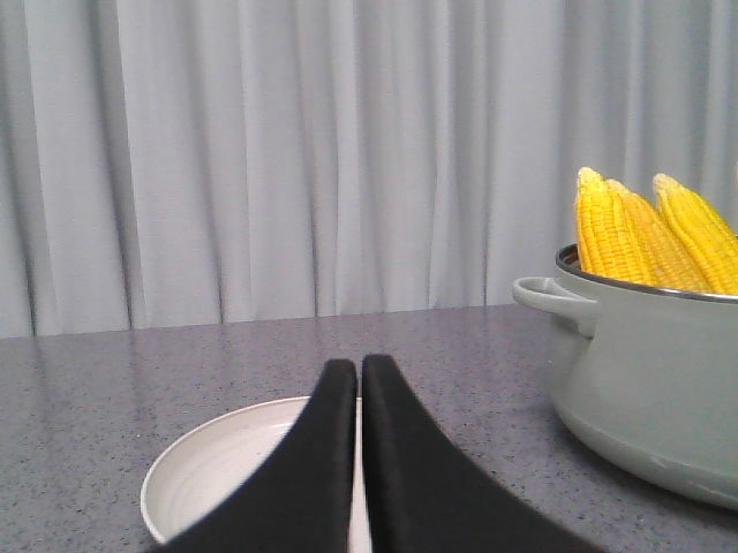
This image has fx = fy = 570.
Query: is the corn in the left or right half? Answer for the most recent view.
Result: Right.
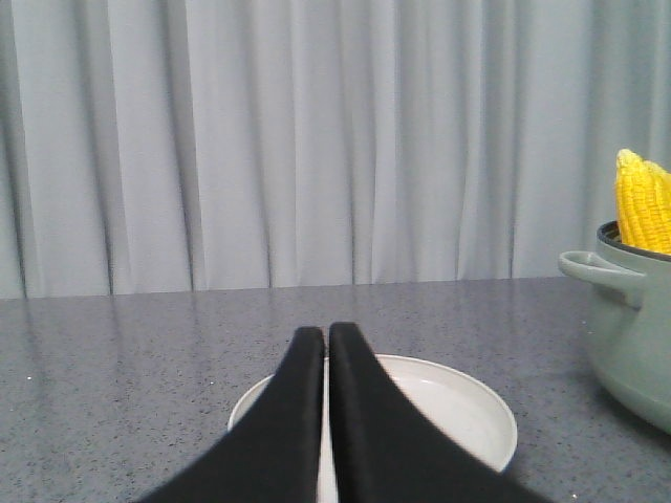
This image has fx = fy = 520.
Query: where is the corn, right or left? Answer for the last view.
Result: Right.
